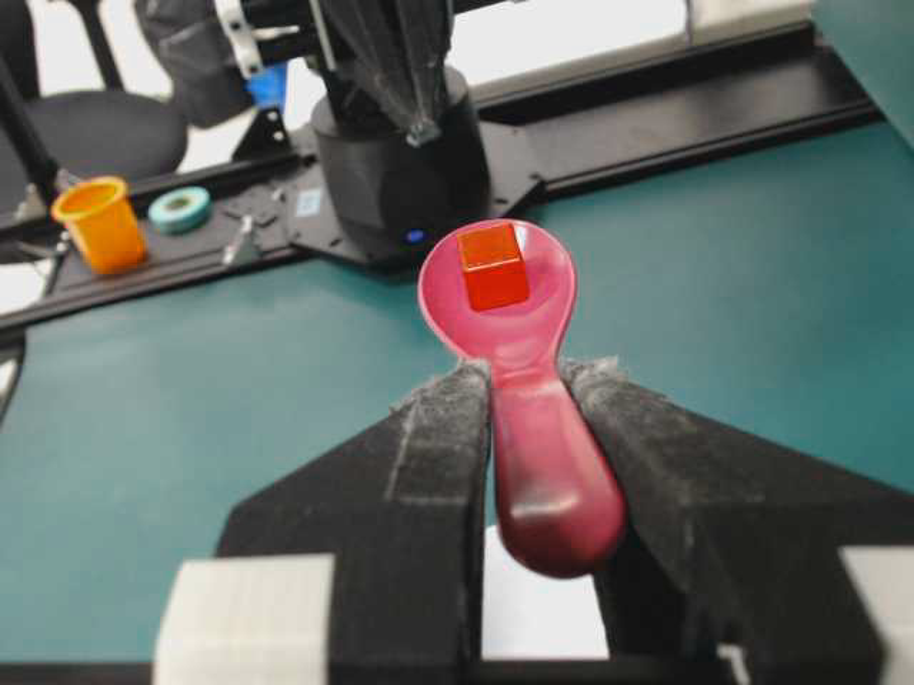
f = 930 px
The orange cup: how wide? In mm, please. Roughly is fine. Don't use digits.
Fifty millimetres
